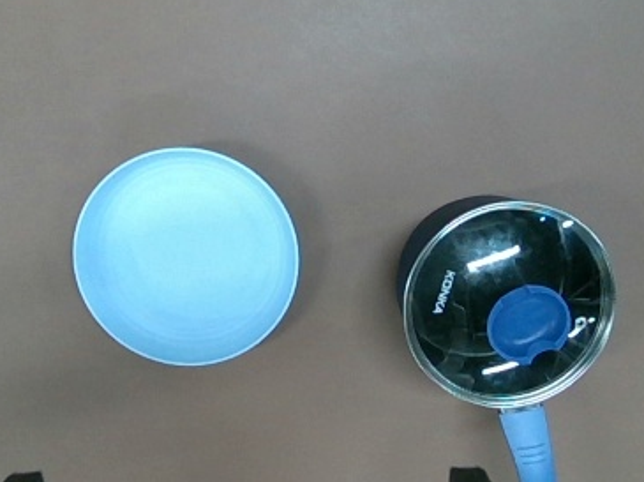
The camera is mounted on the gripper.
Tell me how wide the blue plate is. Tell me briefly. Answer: Probably around 0.198 meters.
